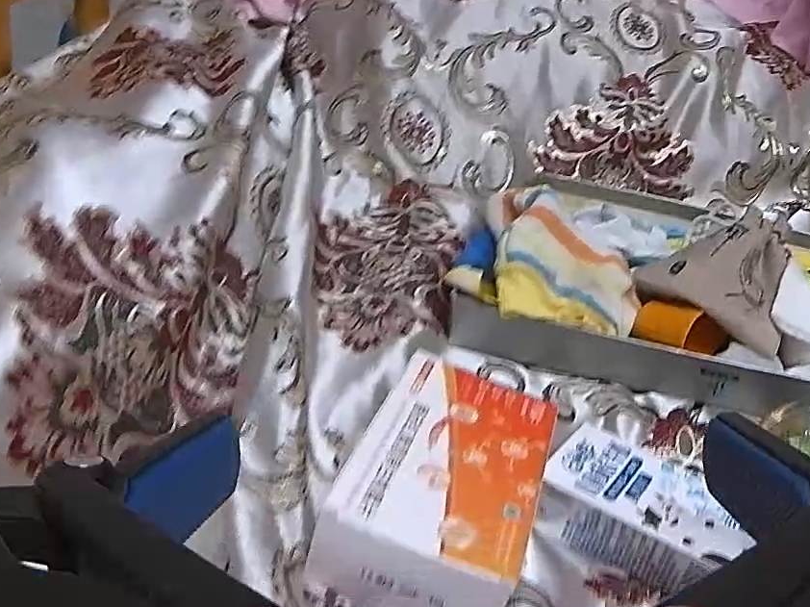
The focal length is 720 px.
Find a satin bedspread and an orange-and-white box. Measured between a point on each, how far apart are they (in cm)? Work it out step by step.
Satin bedspread: at (209, 211), depth ≈ 39.3 cm
Orange-and-white box: at (427, 515), depth ≈ 26.0 cm
Difference in the image plane ≈ 18.1 cm
Depth difference = 39.3 - 26.0 = 13.3 cm
Total distance = √(difference in the image plane² + depth difference²) = √(18.1² + 13.3²) = 22.5 cm
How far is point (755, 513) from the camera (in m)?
0.11
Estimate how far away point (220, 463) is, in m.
0.12
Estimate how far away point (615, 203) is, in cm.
66.4
